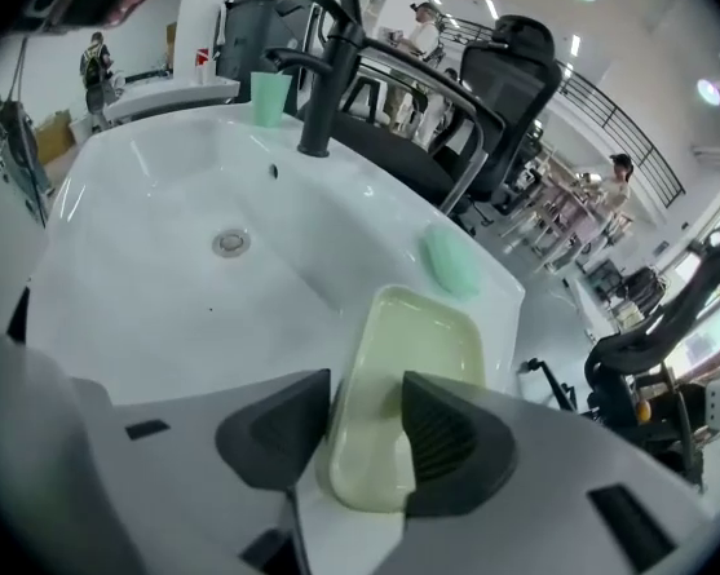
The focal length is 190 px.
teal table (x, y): not in this picture
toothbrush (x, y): not in frame
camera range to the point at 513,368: 77.1 cm
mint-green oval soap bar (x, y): 449,262
